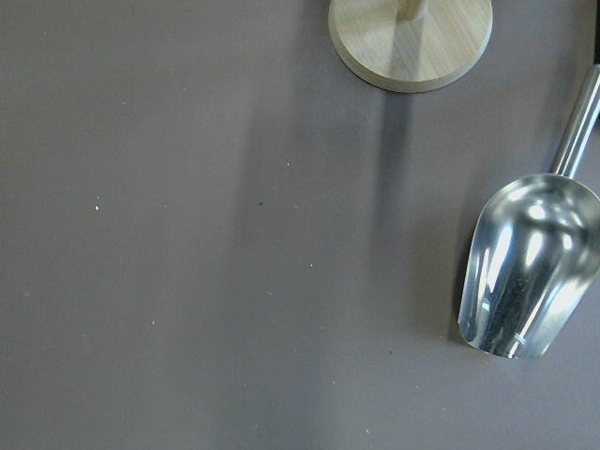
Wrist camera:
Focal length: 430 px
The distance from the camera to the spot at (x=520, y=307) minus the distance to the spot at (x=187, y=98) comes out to -7 centimeters.
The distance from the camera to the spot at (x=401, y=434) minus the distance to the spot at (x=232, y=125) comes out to -6 centimeters.
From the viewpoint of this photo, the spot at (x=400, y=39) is 39 centimeters away.
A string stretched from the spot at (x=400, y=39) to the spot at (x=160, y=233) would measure 28 centimeters.
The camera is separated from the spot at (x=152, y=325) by 37 centimeters.
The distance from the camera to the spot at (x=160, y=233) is 38 centimeters.
